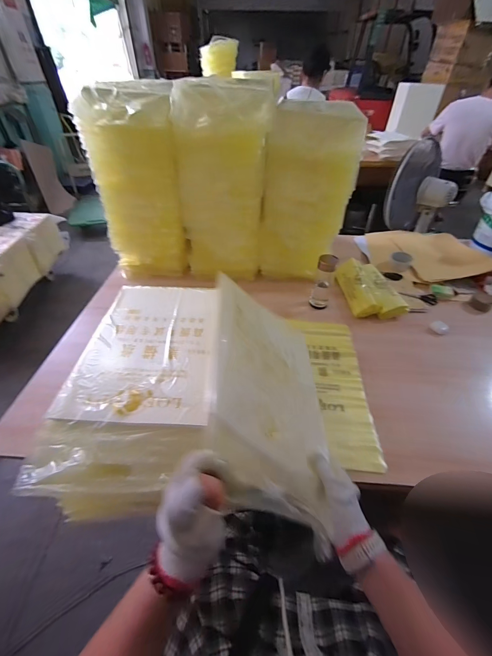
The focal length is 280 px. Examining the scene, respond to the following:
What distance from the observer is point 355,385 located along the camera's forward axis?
2.556 feet

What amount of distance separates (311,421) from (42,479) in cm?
41.7

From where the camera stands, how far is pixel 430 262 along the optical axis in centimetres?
124.4

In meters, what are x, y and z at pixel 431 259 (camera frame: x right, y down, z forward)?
(0.813, -0.298, 1.245)

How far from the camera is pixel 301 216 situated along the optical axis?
1.027m

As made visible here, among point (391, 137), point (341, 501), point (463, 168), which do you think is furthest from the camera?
point (391, 137)

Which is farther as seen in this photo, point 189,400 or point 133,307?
point 133,307

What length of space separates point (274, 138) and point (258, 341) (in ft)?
2.265

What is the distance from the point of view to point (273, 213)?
1.031 metres

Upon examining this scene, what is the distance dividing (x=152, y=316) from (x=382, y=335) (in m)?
0.776

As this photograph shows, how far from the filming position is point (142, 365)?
0.548 metres

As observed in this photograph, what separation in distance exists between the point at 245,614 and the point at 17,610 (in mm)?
1130

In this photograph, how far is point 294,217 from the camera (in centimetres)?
103.2

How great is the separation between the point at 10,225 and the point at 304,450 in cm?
266.4

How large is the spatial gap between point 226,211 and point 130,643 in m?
1.027

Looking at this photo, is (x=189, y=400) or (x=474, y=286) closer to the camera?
(x=189, y=400)

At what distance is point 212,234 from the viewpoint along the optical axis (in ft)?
3.518

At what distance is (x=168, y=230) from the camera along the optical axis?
3.473 feet

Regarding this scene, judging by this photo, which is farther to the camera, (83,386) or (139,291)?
(139,291)

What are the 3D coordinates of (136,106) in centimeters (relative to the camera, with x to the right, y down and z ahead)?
(-28.9, -58.2, 74.7)

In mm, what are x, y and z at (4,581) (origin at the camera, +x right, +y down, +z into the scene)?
(-916, 963, 1079)

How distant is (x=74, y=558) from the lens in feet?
3.651

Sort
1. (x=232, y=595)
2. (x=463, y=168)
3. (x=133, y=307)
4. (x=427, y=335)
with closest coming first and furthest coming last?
(x=232, y=595) → (x=133, y=307) → (x=427, y=335) → (x=463, y=168)
